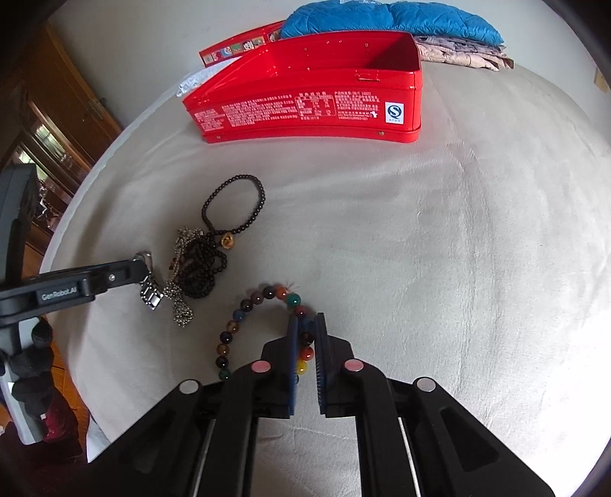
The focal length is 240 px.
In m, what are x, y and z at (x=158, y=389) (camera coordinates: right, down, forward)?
(-0.107, 0.094, 0.127)

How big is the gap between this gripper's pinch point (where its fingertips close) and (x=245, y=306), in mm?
38

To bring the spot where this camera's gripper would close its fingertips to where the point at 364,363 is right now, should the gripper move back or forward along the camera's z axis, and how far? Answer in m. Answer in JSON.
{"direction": "back", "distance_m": 0.053}

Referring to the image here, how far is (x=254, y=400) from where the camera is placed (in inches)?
2.42

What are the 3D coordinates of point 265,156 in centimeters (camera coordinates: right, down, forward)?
(-3.7, -9.6, 20.1)

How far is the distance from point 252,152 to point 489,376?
0.851 ft

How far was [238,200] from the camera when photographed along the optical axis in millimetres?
183

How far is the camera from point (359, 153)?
176 mm

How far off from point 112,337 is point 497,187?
360 millimetres

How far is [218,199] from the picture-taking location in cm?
19.1

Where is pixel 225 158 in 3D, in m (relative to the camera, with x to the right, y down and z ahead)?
(-0.084, -0.106, 0.219)

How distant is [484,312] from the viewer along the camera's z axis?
4.03 inches

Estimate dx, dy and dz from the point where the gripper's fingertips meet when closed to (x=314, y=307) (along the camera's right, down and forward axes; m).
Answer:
(0.004, -0.010, 0.001)

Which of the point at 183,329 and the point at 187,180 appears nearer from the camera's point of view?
the point at 183,329

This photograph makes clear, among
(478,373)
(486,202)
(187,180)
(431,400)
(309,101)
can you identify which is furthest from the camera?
(187,180)

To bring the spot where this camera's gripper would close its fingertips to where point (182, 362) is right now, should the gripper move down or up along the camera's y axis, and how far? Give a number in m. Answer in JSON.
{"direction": "down", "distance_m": 0.032}

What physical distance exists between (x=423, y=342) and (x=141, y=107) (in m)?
1.57

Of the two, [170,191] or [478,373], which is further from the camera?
[170,191]

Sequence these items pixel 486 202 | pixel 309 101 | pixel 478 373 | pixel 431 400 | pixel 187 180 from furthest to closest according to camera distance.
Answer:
pixel 187 180 → pixel 309 101 → pixel 486 202 → pixel 478 373 → pixel 431 400

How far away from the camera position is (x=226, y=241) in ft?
0.53

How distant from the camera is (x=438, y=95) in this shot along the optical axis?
20.0cm

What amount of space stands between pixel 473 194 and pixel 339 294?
0.12 meters

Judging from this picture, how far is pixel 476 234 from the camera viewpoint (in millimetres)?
123

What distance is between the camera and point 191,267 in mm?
160

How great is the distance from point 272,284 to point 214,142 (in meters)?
0.21

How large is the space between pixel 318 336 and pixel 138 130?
679 mm

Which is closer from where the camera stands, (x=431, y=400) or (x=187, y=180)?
(x=431, y=400)
